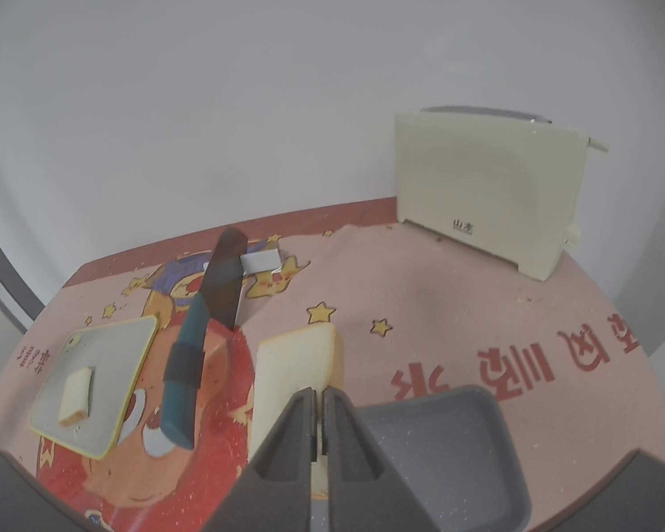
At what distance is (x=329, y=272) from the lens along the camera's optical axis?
0.279 metres

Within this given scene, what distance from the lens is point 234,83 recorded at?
29.6cm

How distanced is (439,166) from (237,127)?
32.4 cm

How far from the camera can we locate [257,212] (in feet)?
1.449

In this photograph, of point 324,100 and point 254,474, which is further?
point 324,100

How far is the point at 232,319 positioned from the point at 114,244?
22.79 inches

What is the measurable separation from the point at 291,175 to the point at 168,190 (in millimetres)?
272

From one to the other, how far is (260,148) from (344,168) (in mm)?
152

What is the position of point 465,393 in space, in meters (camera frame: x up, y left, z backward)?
(-0.089, -0.095, -0.138)

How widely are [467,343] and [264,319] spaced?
194mm

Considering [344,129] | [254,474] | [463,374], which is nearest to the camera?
[254,474]

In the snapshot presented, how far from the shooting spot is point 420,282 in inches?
9.60

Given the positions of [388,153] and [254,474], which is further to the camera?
[388,153]

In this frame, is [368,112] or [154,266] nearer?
[368,112]

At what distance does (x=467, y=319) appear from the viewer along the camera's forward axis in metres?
0.197

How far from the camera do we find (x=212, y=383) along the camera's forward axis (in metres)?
0.174

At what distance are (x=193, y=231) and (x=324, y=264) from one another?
36.0cm

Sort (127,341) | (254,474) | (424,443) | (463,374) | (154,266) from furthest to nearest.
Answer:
(154,266) → (127,341) → (463,374) → (424,443) → (254,474)

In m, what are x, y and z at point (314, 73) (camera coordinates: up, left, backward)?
(0.295, 0.025, -0.293)

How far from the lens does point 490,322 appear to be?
0.618 feet

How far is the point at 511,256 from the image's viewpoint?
0.738 ft

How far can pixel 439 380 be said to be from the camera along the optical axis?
16.0 cm

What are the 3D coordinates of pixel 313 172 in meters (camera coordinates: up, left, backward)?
(0.165, 0.032, -0.395)
